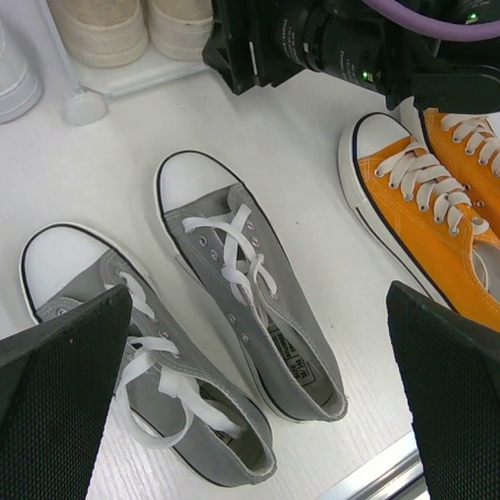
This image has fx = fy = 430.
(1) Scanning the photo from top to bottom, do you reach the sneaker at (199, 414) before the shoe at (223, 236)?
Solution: no
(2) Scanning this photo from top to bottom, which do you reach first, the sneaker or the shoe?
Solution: the shoe
